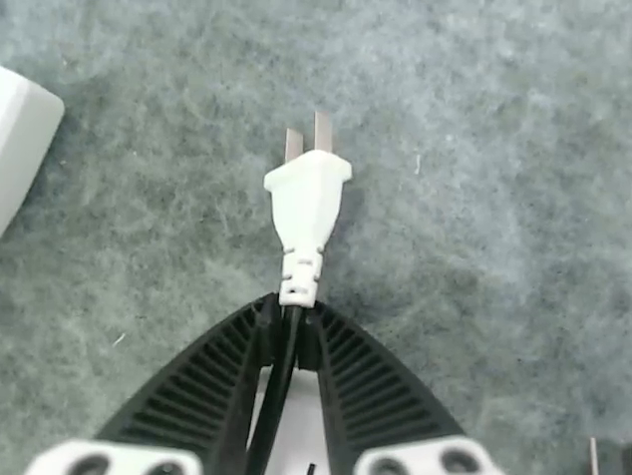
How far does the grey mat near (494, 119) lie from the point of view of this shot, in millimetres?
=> I'd estimate 139 millimetres.
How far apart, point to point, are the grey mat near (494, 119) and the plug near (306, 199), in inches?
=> Looks like 2.6 inches.
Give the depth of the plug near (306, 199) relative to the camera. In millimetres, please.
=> Roughly 119 millimetres.
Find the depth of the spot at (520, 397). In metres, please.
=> 0.133 metres from the camera.
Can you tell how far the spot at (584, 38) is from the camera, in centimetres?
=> It's roughly 14.0 centimetres from the lens.
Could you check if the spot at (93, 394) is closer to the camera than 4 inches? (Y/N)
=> N
